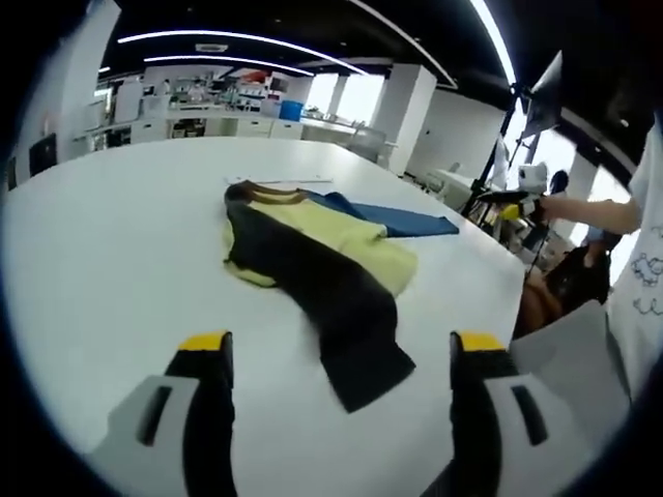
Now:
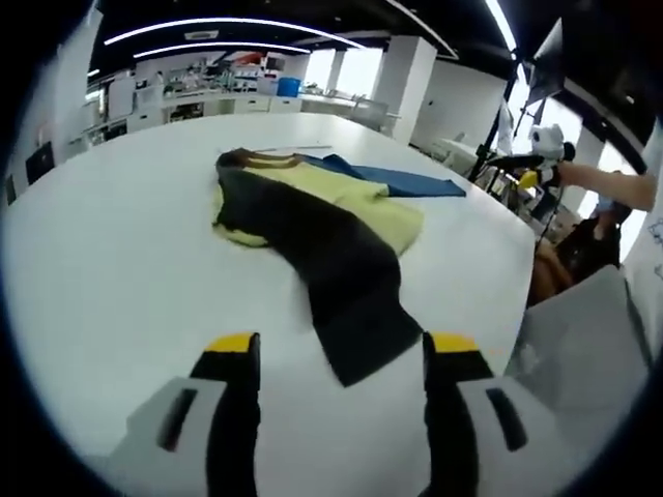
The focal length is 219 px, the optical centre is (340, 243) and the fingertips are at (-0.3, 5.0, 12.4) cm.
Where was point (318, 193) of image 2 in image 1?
[324, 238]
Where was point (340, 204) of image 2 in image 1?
[344, 251]
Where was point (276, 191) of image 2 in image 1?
[284, 234]
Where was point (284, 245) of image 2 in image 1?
[293, 289]
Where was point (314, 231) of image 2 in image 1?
[321, 277]
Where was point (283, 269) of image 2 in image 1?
[291, 310]
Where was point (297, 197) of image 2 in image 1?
[305, 243]
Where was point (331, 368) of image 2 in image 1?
[336, 396]
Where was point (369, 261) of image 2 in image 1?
[371, 307]
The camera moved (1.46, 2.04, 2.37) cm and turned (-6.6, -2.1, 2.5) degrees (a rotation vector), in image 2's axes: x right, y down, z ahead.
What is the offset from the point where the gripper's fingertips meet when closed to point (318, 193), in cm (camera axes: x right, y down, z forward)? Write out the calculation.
In image 1: (324, 238)
Lens distortion: too large to triangulate
Depth ≈ 32.6 cm
Right of the camera ≈ -3.3 cm
Down from the camera ≈ -7.6 cm
Offset = (right, down, depth) − fingertips = (-3.3, -7.6, 32.6) − (-0.3, 5.0, 12.4) = (-3.0, -12.6, 20.2) cm
Between the fingers? no
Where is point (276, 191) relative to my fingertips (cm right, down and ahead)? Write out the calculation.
In image 1: (284, 234)
Lens distortion: too large to triangulate
Depth ≈ 22.3 cm
Right of the camera ≈ -6.9 cm
Down from the camera ≈ -5.6 cm
Offset = (right, down, depth) − fingertips = (-6.9, -5.6, 22.3) − (-0.3, 5.0, 12.4) = (-6.6, -10.6, 9.9) cm
Between the fingers? no
